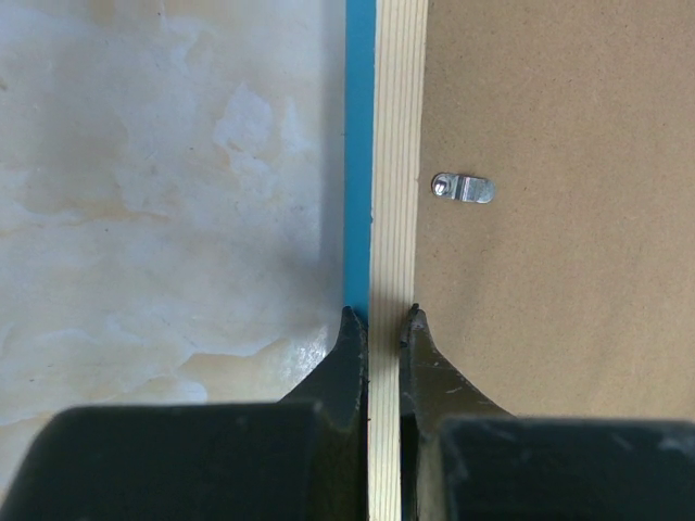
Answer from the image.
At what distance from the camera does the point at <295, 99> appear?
~13.2 cm.

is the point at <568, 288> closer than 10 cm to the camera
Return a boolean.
False

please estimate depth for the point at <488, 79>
~14.5 cm.

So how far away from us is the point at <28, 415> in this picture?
~12.9 cm.

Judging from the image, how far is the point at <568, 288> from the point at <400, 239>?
~8.6 cm.

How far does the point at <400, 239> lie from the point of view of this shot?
~14.3 cm.

